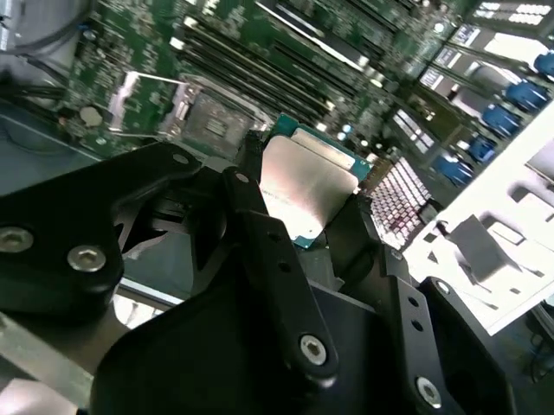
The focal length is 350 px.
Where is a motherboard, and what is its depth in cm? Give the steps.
Pixel: (191, 73)
Edges: (68, 79), (415, 79)
Size in the image = 415 - 68 = 347 px
Physical size ~ 32.9 cm
Depth = focal length * physical size / size in the image = 350 * 32.9 / 347 = 33.2 cm
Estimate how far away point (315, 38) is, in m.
0.239
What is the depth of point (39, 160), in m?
0.314
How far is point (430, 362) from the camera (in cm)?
7.4
